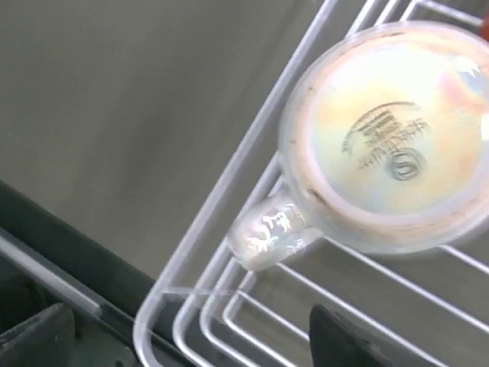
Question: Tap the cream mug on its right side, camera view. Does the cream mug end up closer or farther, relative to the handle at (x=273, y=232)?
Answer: closer

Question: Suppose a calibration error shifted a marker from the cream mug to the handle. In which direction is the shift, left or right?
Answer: left

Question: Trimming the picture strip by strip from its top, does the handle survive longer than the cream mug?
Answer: yes

